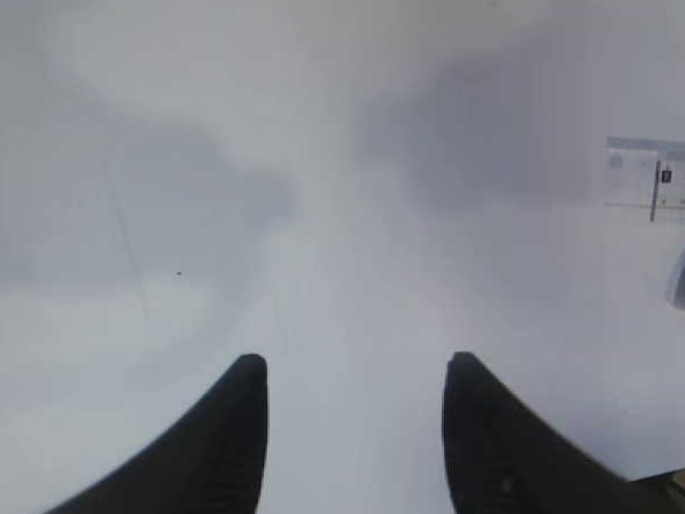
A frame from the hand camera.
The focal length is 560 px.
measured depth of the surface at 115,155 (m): 0.214
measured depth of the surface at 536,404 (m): 0.246
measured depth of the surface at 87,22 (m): 0.207
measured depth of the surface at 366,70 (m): 0.221
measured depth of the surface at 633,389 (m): 0.250
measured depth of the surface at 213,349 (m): 0.227
